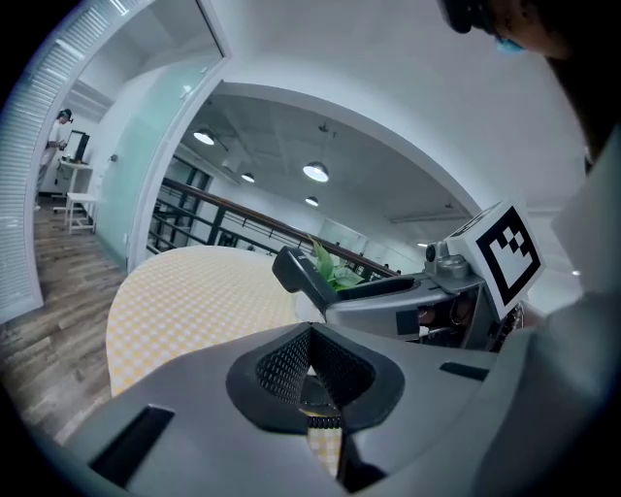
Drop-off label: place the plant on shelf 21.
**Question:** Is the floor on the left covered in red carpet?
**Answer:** No, the floor on the left is greyish-brown wood-look planking.

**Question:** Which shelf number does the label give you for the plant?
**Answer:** Shelf 21

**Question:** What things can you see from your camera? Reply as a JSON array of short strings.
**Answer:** ["black and grey gripper", "second grey gripper device", "black and white square marker", "table with checked cloth", "green leaves", "glass door", "railing", "hanging lamps", "person in the background", "desk with a monitor", "white stool"]

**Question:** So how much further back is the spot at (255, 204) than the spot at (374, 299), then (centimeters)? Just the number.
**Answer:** 582.9

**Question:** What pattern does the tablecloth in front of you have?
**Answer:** It has a yellow and white checked pattern.

